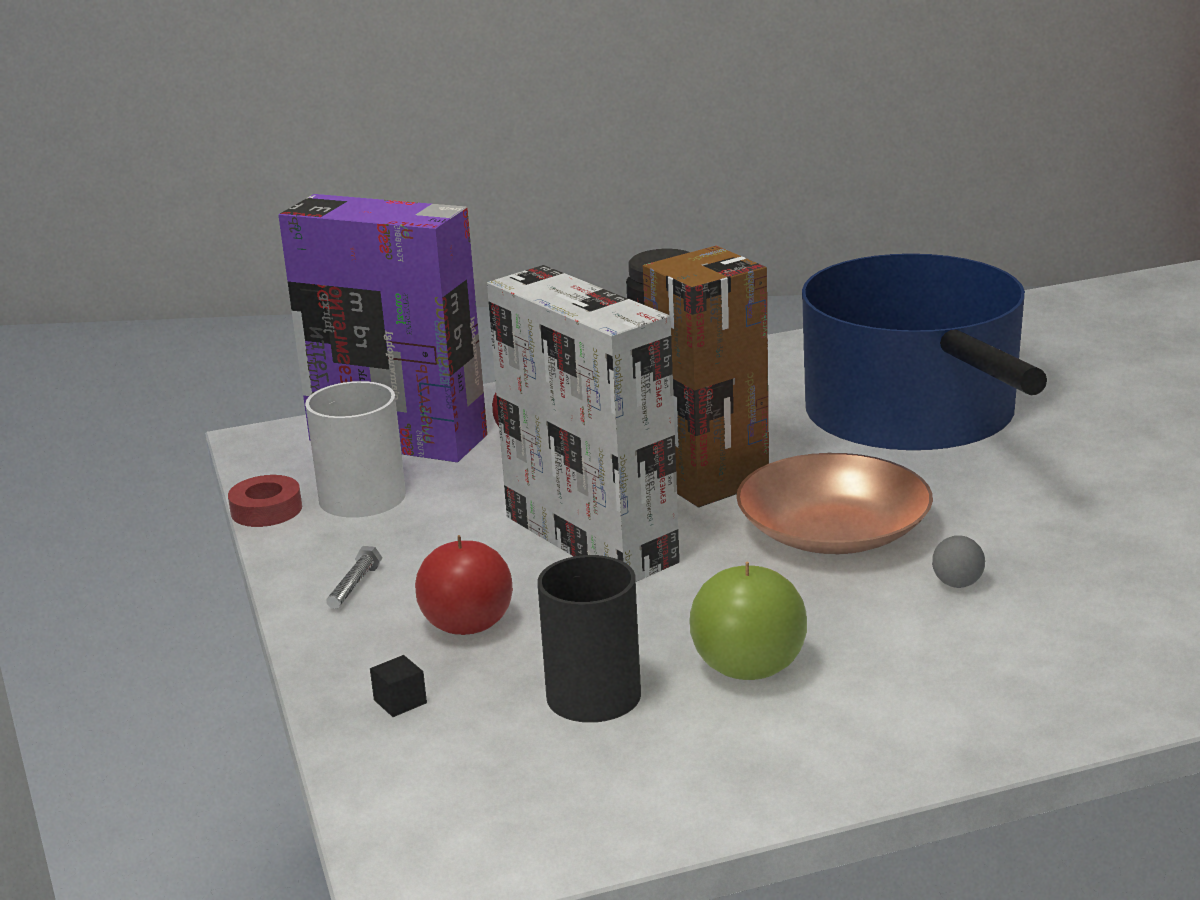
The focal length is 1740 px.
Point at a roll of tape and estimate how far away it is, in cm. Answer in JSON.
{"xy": [265, 500], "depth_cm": 148.7}
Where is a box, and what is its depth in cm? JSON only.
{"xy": [715, 367], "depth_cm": 143.0}
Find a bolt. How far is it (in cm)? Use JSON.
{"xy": [355, 574], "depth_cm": 137.5}
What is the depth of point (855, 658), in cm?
125.4
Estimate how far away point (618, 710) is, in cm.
120.0
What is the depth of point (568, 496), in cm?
138.6
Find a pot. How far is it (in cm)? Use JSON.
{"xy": [914, 367], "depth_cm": 151.5}
